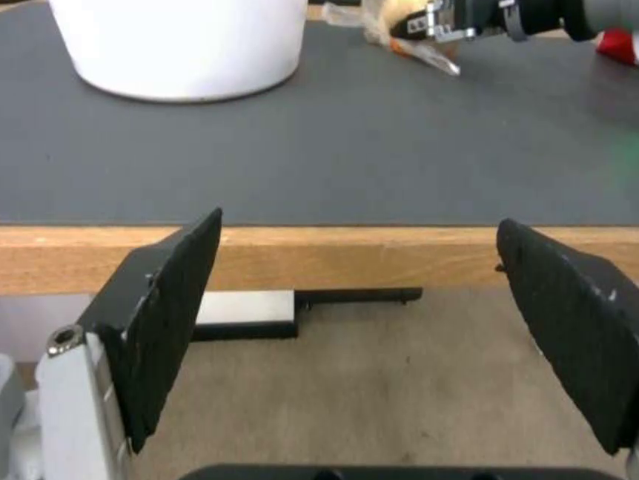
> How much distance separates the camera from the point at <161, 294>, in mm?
88 mm
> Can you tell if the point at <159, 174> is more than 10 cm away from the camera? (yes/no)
Yes
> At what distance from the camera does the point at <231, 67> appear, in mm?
246 mm
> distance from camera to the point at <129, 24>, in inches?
8.6 in
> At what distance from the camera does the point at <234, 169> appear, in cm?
19.7 cm
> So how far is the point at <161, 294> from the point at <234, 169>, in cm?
11.5 cm
